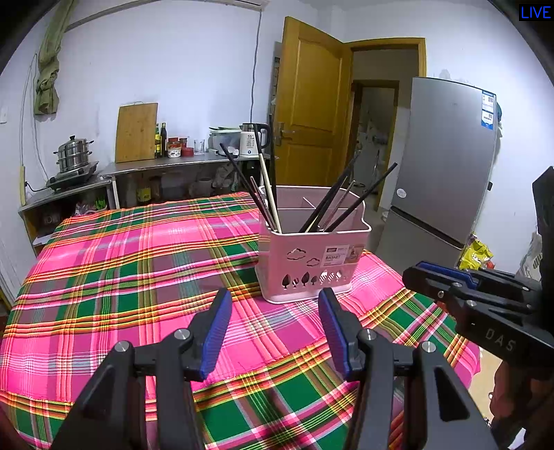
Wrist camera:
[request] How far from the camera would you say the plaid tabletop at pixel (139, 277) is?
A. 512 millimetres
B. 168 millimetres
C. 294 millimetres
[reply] C
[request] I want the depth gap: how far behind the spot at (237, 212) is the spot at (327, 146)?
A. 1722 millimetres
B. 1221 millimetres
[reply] B
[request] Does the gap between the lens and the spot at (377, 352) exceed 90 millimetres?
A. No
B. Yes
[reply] A
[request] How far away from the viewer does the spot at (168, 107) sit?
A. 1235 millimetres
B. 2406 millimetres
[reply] A
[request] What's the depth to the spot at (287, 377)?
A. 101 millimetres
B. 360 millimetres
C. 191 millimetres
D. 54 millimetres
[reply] C
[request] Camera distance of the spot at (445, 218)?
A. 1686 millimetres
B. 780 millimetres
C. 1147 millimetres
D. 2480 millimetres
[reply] B
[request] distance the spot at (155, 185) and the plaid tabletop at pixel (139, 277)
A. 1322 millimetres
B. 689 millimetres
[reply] A
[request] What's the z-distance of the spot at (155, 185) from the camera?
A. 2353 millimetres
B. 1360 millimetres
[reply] B
